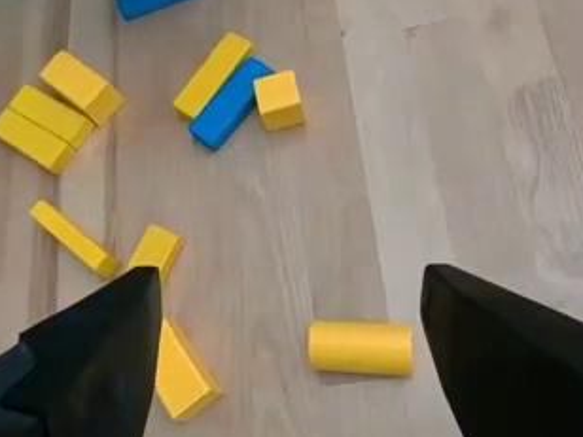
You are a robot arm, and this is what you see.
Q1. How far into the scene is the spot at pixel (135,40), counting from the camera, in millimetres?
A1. About 504mm

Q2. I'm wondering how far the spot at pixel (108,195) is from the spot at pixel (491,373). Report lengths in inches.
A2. About 16.2in

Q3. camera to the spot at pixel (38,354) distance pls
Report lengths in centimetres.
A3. About 6.9cm

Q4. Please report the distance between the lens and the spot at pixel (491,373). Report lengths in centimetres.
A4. About 8.6cm

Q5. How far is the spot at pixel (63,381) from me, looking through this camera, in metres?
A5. About 0.064m

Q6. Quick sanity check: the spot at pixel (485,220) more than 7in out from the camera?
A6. Yes

